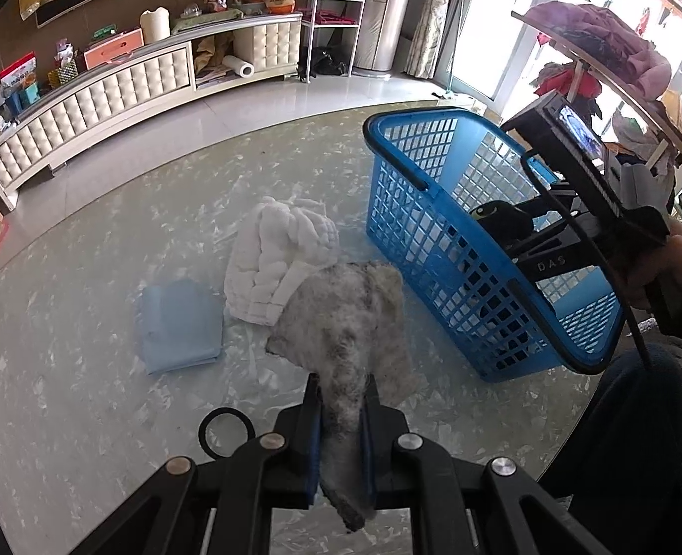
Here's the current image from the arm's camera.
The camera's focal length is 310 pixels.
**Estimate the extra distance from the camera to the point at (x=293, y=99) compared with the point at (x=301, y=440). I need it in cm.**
about 124.6 centimeters

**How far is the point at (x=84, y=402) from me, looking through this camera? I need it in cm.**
about 19.0 centimeters

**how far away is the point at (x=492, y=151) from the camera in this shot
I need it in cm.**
about 29.3 centimeters

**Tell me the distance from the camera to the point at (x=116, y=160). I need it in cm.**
about 95.8 centimeters

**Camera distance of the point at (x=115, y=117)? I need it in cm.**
about 95.1 centimeters

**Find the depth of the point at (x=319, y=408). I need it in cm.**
about 9.2 centimeters

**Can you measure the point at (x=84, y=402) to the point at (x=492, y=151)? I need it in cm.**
about 49.2 centimeters

